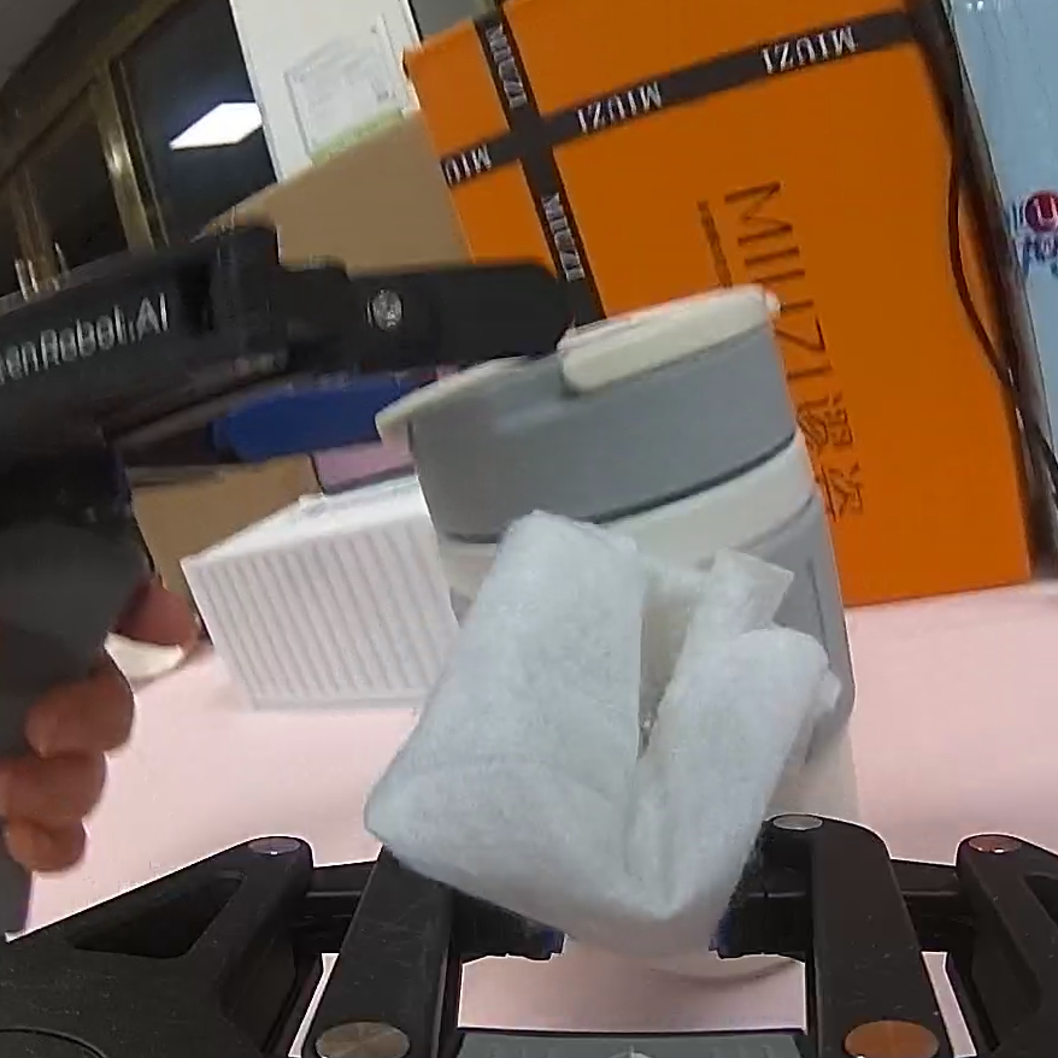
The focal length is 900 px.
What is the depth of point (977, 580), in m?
0.360
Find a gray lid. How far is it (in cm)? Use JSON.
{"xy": [653, 406], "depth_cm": 15.2}
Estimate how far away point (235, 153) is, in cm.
253.1
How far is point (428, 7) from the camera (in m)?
1.685
